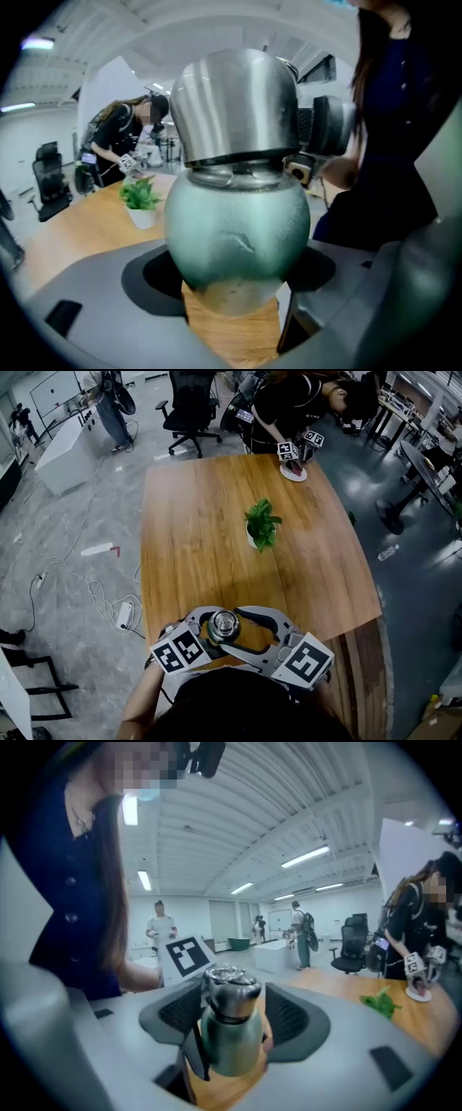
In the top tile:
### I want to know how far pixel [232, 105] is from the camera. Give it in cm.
Roughly 3.8 cm.

